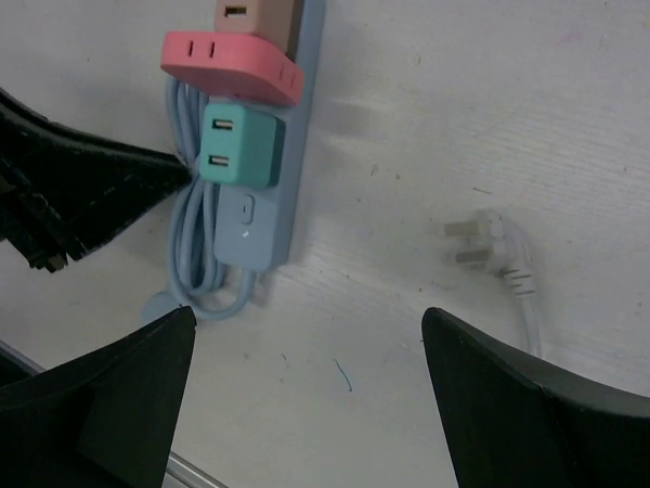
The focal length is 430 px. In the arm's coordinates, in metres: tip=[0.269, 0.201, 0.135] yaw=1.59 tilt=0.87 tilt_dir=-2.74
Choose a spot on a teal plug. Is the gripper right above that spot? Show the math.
Teal plug: at (241, 140)
Spot straight below the gripper: (391, 279)
Error right in the image ≈ -0.059 m
Error up in the image ≈ 0.075 m
Image right, in the arm's axes = (cos(yaw), sin(yaw)) = (cos(1.59), sin(1.59)) = (-0.019, 1.000)
Image up, in the arm's axes = (-sin(yaw), cos(yaw)) = (-1.000, -0.019)
Move = error right × image right + error up × image up = -0.059 × (-0.019, 1.000) + 0.075 × (-1.000, -0.019) = (-0.074, -0.060) m
New position = tip + move = (0.269, 0.201) + (-0.074, -0.060) = (0.195, 0.141) m
Distance to move = √((-0.074)² + (-0.060)²) = 0.095 m
Lined up (within 0.02 m)? 0.095 ≥ 0.02, so no
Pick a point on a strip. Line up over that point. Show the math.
Strip: at (293, 163)
Spot straight below the gripper: (391, 279)
Error right in the image ≈ -0.058 m
Error up in the image ≈ 0.071 m
Image right, in the arm's axes = (cos(yaw), sin(yaw)) = (cos(1.59), sin(1.59)) = (-0.019, 1.000)
Image up, in the arm's axes = (-sin(yaw), cos(yaw)) = (-1.000, -0.019)
Move = error right × image right + error up × image up = -0.058 × (-0.019, 1.000) + 0.071 × (-1.000, -0.019) = (-0.070, -0.059) m
New position = tip + move = (0.269, 0.201) + (-0.070, -0.059) = (0.199, 0.142) m
Distance to move = √((-0.070)² + (-0.059)²) = 0.092 m
Lined up before the move (within 0.02 m)? 0.092 ≥ 0.02, so no
